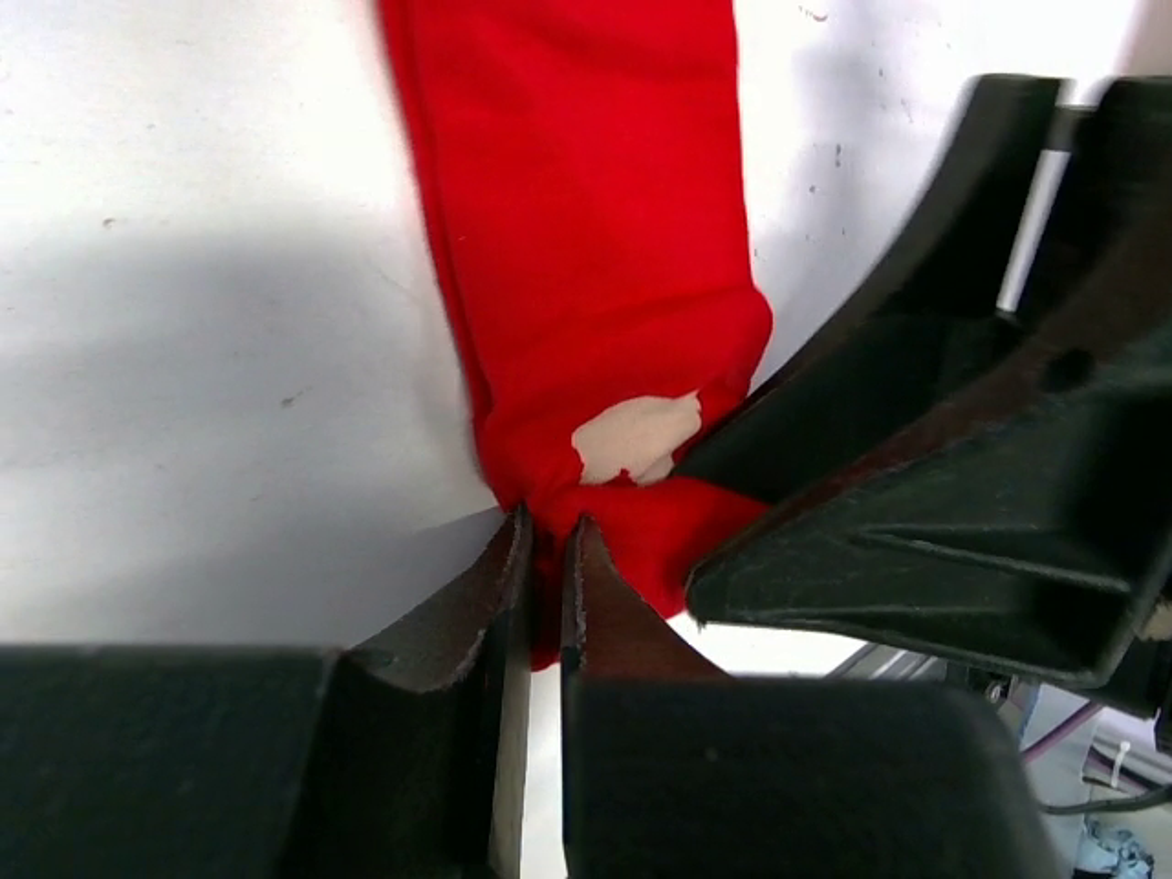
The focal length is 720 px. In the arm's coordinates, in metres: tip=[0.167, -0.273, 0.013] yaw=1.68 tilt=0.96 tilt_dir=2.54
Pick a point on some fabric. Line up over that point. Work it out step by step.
Fabric: at (575, 127)
Spot straight below the gripper: (529, 519)
Error right in the image ≈ 0.009 m
Error up in the image ≈ 0.081 m
Image right, in the arm's axes = (cos(yaw), sin(yaw)) = (cos(1.68), sin(1.68)) = (-0.109, 0.994)
Image up, in the arm's axes = (-sin(yaw), cos(yaw)) = (-0.994, -0.109)
Move = error right × image right + error up × image up = 0.009 × (-0.109, 0.994) + 0.081 × (-0.994, -0.109) = (-0.081, 0.000) m
New position = tip + move = (0.167, -0.273) + (-0.081, 0.000) = (0.086, -0.273) m
Length of the move = √((-0.081)² + 0.000²) = 0.081 m
Lined up before moving (within 0.02 m)? 0.081 ≥ 0.02, so no
